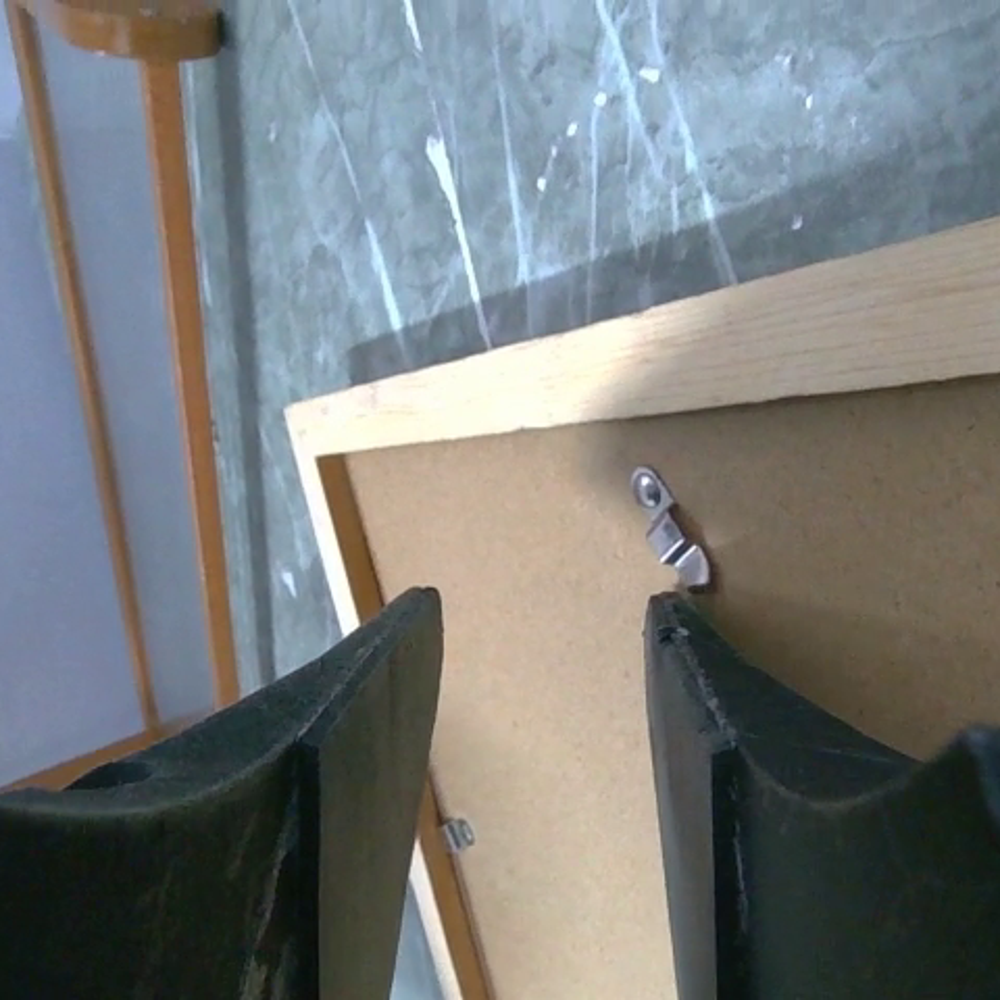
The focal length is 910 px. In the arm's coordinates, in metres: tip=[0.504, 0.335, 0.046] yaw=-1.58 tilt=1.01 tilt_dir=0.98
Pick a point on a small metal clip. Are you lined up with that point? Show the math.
Small metal clip: at (682, 553)
Going straight down, the gripper lands at: (632, 577)
Error right in the picture ≈ 0.012 m
Error up in the picture ≈ 0.009 m
Picture right, in the arm's axes = (cos(yaw), sin(yaw)) = (cos(-1.58), sin(-1.58)) = (-0.009, -1.000)
Picture up, in the arm's axes = (-sin(yaw), cos(yaw)) = (1.000, -0.009)
Move = error right × picture right + error up × picture up = 0.012 × (-0.009, -1.000) + 0.009 × (1.000, -0.009) = (0.009, -0.012) m
Target = tip + move = (0.504, 0.335) + (0.009, -0.012) = (0.513, 0.323) m
Distance to move = √(0.009² + (-0.012)²) = 0.015 m
Lined up (within 0.02 m)? 0.015 < 0.02, so yes
